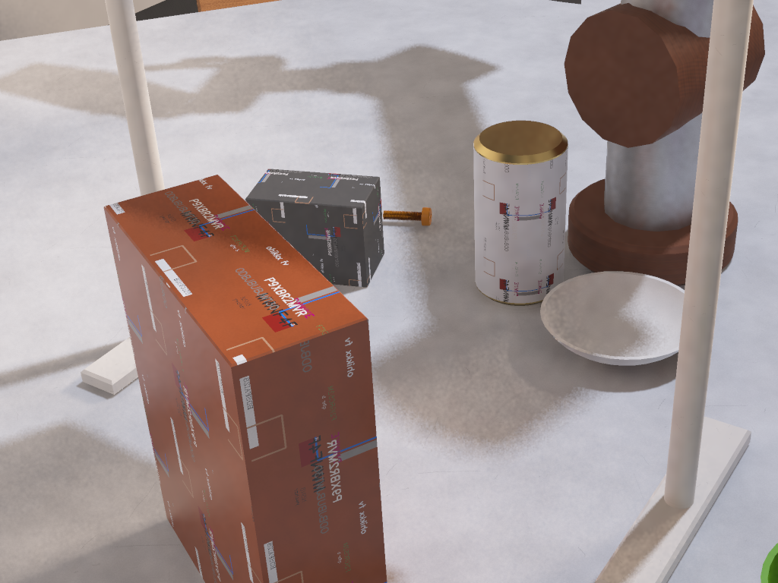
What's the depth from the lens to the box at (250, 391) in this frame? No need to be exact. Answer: ~0.47 m
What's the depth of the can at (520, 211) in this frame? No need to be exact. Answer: ~0.81 m
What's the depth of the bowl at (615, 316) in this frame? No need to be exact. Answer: ~0.83 m
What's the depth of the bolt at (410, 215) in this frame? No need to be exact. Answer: ~0.97 m
